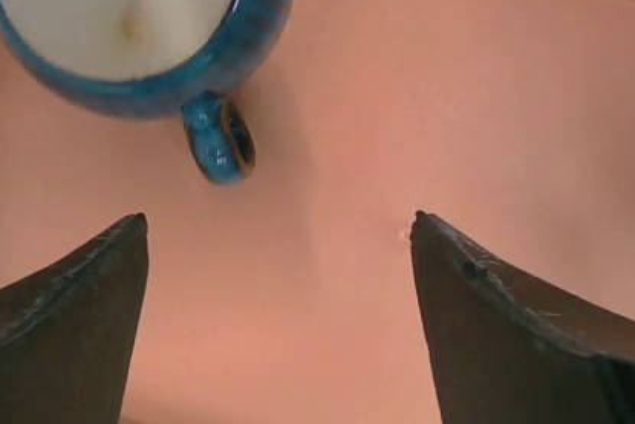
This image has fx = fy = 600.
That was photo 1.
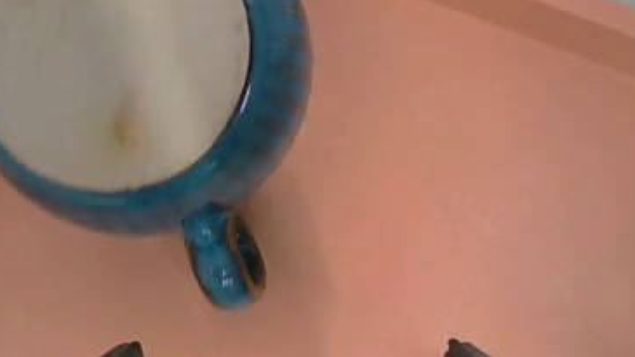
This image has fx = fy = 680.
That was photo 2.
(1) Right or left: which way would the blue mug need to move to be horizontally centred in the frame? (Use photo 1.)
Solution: right
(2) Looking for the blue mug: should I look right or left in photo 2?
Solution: left
